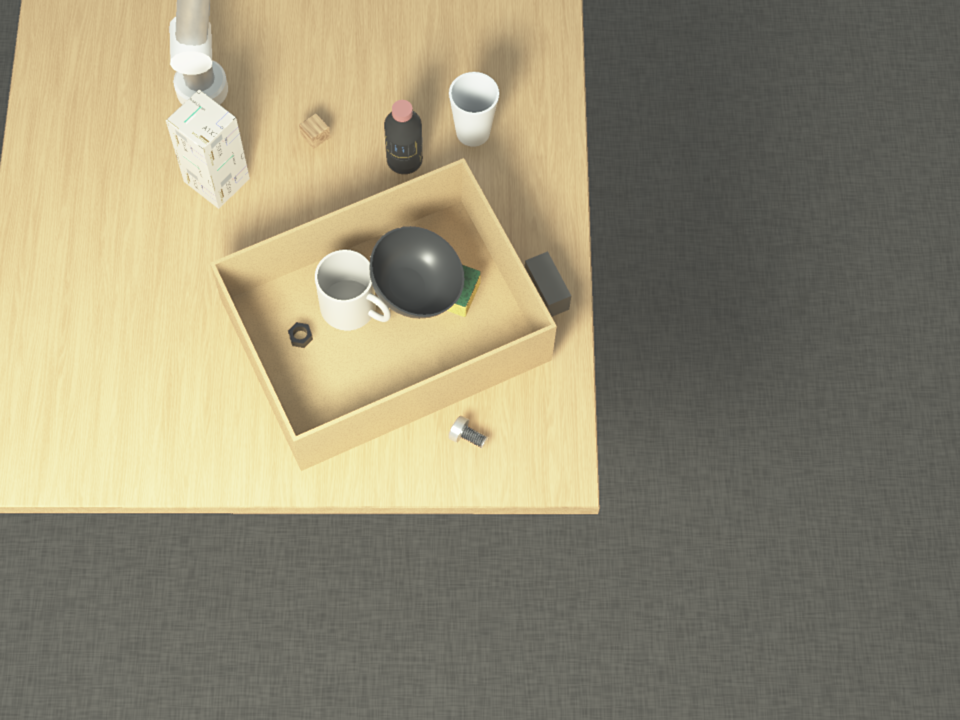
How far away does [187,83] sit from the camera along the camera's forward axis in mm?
2547

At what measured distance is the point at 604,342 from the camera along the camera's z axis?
3.442 metres

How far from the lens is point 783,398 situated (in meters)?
3.398

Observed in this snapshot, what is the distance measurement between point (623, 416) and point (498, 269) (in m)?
0.970

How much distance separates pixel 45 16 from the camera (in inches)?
104.28

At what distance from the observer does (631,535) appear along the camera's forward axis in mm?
3276

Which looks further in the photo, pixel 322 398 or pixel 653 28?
pixel 653 28

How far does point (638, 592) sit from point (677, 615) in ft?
0.286

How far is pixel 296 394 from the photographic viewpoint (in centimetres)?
239.2

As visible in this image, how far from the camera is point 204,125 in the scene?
236.6cm

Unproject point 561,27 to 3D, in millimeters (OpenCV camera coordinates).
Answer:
(131, -535, 2656)

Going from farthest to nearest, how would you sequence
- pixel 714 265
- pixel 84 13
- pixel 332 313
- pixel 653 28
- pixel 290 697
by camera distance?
pixel 653 28 > pixel 714 265 > pixel 290 697 > pixel 84 13 > pixel 332 313

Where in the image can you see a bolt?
(466, 433)

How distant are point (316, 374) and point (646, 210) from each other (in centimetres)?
135.2

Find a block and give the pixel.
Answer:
(548, 283)

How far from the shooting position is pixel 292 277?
8.094ft

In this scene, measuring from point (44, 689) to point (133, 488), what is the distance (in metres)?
0.976

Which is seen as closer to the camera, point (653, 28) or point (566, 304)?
point (566, 304)

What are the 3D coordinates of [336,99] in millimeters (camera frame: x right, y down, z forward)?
(-226, -410, 2596)
